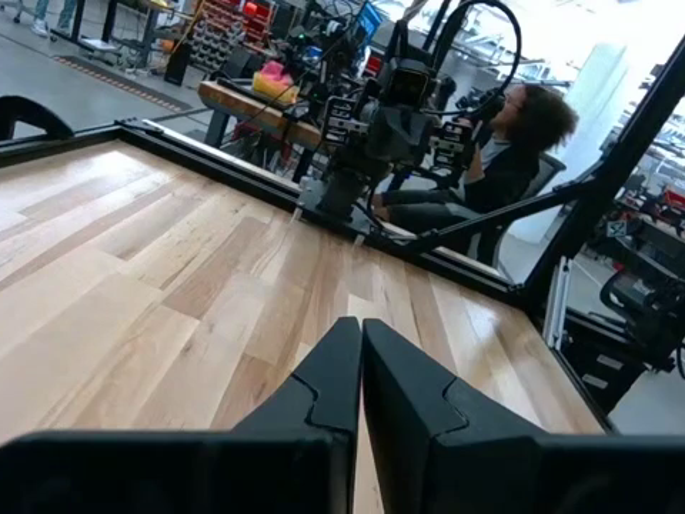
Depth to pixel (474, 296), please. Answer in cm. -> 71cm, roughly.
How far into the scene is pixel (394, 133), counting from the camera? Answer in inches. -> Somewhere near 23in.
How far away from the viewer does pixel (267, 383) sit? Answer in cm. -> It's roughly 34cm from the lens.
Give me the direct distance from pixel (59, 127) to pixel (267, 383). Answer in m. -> 0.46m
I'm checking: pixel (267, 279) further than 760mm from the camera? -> no
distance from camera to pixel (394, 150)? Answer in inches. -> About 23in.
